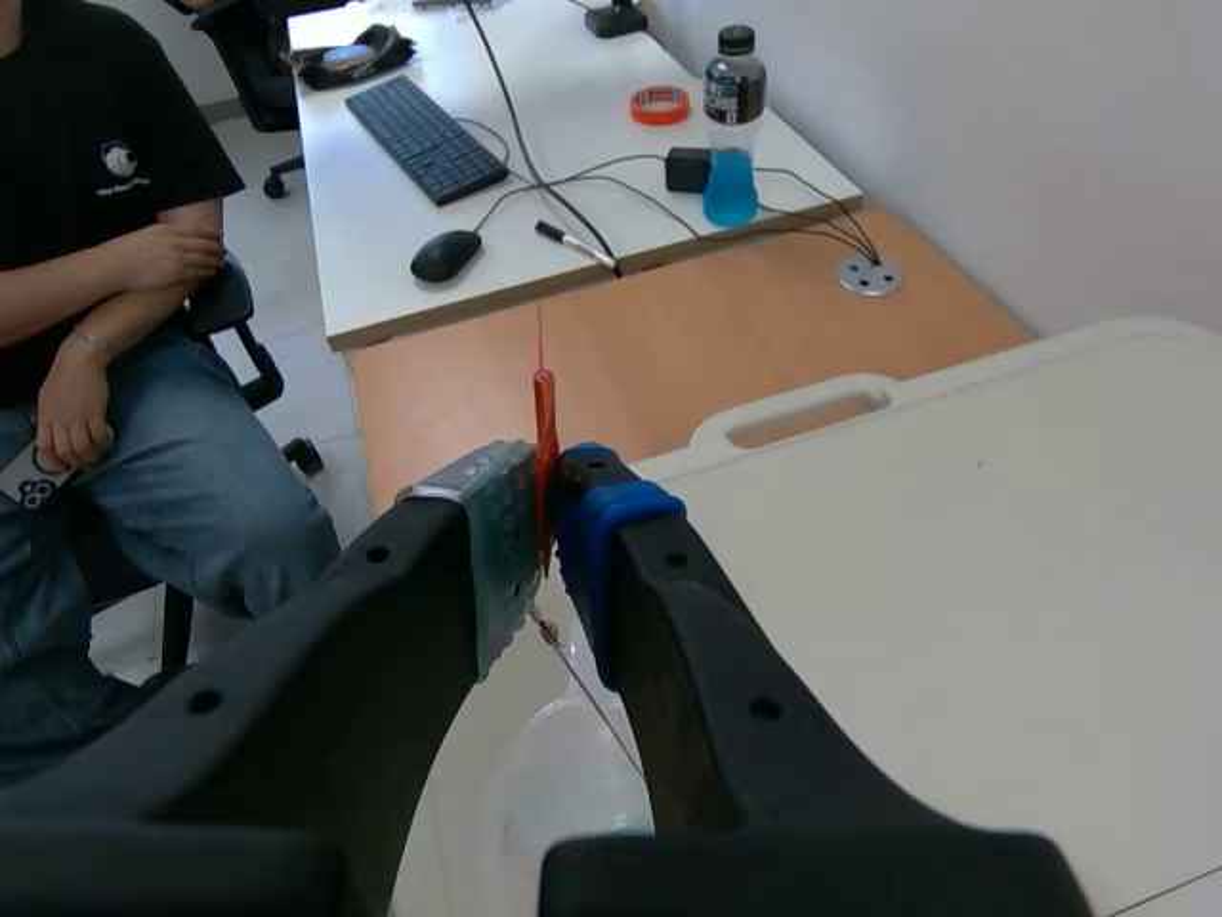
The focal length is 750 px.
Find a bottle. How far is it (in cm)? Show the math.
Pixel: (736, 77)
Endpoints: (711, 126), (758, 126)
Span in the image = 758 - 711 = 47 px
Physical span ≈ 5.5 cm
Depth = focal length · physical span / span in the image = 750 · 5.5 / 47 = 87.8 cm
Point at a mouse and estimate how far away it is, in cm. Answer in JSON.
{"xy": [447, 253], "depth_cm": 90.7}
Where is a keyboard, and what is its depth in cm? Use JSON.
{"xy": [413, 128], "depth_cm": 115.0}
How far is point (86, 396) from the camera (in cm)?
94.6
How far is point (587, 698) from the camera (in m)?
0.344
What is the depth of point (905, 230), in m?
0.913
